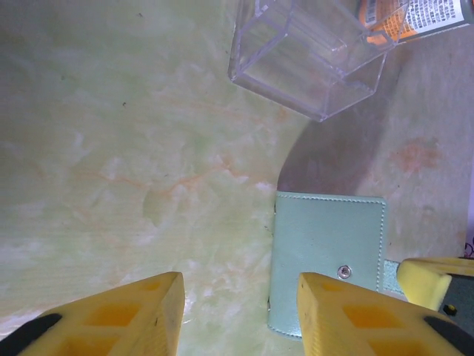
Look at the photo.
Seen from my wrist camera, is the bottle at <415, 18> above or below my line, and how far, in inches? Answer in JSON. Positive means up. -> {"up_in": 2.8}
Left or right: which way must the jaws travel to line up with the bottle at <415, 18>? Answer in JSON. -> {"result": "right"}
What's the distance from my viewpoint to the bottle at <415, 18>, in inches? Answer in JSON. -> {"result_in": 9.4}
